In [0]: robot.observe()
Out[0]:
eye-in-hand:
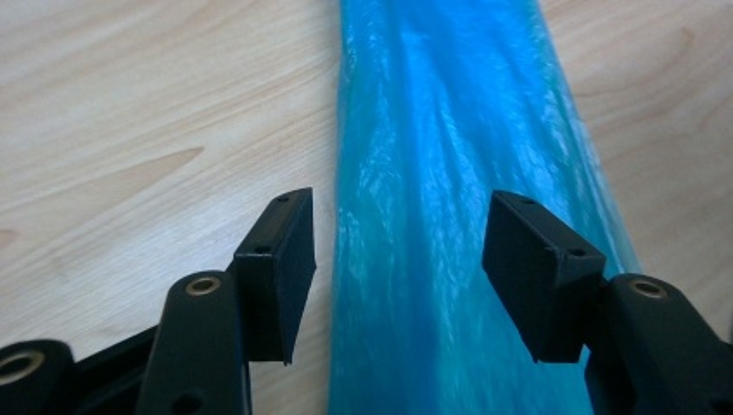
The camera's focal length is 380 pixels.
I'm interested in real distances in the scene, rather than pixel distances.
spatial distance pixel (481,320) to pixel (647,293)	7.5 centimeters.
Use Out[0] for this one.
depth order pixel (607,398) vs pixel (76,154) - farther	Pixel (76,154).
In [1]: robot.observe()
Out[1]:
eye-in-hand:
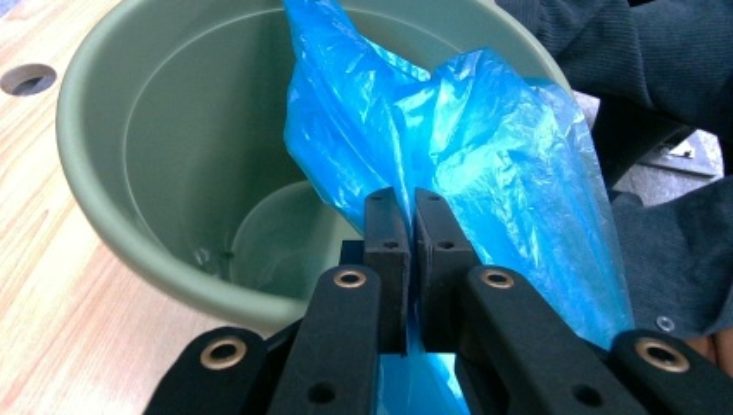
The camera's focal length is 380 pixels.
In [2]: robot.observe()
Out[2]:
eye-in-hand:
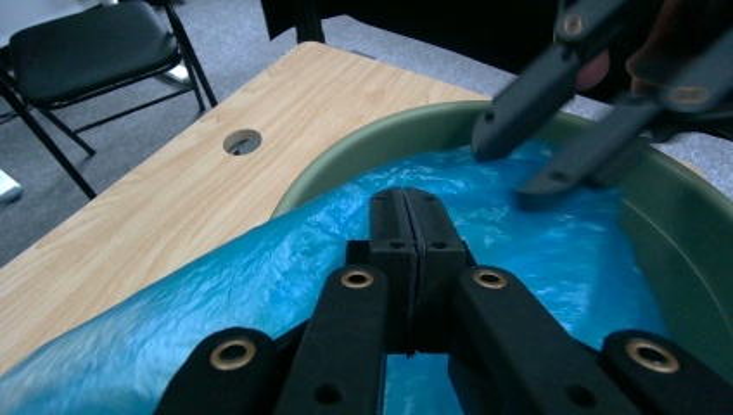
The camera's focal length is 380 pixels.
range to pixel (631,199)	20.1 centimeters.
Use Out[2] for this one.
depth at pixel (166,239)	39.8 centimeters.
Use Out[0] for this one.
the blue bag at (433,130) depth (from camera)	16.0 centimeters.
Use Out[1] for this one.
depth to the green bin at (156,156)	19.6 centimeters.
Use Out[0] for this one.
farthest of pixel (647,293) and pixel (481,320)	Pixel (481,320).
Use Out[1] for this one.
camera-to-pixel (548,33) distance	35.2 centimeters.
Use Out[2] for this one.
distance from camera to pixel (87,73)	90.0 centimeters.
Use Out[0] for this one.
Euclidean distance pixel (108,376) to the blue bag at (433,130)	13.6 centimeters.
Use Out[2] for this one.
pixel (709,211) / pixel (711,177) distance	142.4 centimeters.
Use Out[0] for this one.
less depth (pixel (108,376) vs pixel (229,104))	Pixel (108,376).
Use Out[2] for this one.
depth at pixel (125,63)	92.9 centimeters.
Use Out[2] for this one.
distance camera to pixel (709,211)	17.1 centimeters.
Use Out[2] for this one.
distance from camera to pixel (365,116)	51.4 centimeters.
